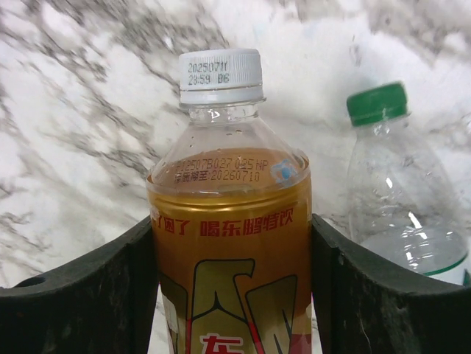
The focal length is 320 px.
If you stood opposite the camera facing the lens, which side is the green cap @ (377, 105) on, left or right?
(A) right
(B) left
(B)

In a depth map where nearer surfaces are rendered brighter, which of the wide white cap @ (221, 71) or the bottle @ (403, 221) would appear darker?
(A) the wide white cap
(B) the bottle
(B)

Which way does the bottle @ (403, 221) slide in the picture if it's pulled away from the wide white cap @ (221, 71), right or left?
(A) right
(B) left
(A)

